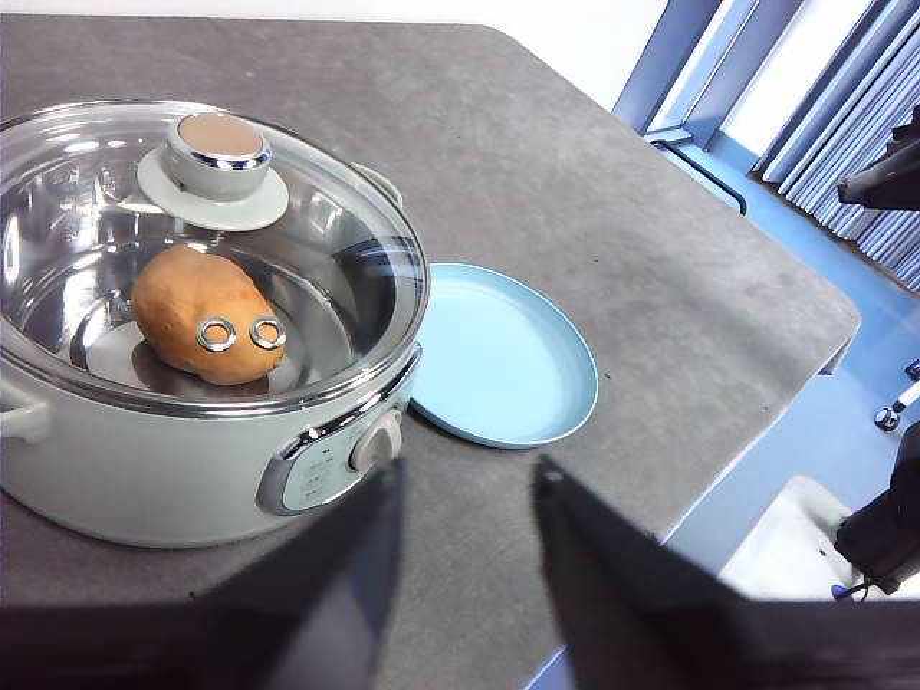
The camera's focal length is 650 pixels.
From this photo, how wide is the potato at x=203, y=315? Roughly 8.9 centimetres
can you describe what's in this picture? a pale slow cooker with a glass lid sits on a gray table with a potato-like object and two silver rings inside it, next to a light blue plate, with a blue floor off to the right.
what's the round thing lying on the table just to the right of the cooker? a light blue plate
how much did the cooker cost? can't tell from a photo
